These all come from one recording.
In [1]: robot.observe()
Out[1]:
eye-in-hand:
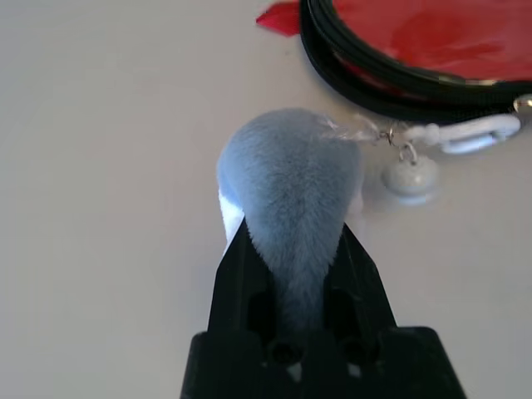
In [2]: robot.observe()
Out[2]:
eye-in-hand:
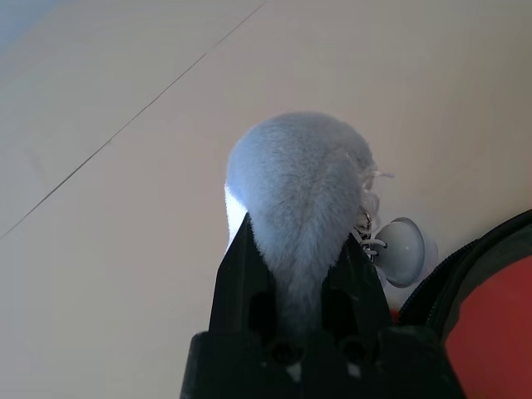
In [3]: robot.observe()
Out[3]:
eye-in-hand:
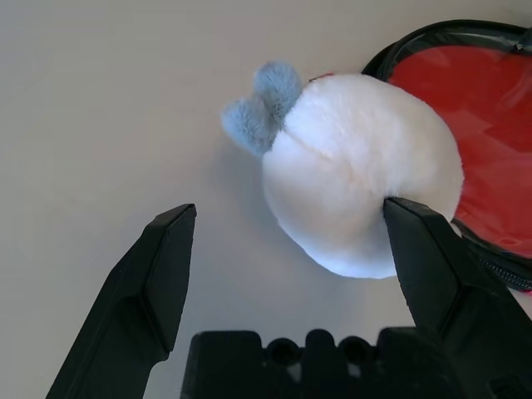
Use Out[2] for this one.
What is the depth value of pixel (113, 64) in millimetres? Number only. 412
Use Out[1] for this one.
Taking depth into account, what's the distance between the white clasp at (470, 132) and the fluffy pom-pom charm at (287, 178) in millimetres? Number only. 107
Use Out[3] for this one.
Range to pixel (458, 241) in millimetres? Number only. 86
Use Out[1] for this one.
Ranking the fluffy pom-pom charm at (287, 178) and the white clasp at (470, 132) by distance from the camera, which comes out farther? white clasp
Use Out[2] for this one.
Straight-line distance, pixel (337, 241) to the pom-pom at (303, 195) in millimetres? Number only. 17
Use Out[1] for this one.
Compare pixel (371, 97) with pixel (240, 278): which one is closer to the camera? pixel (240, 278)
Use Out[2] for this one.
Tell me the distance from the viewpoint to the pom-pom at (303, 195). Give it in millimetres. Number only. 98
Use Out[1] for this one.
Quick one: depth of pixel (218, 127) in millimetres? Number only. 192
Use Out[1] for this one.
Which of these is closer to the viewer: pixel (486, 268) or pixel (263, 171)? pixel (263, 171)
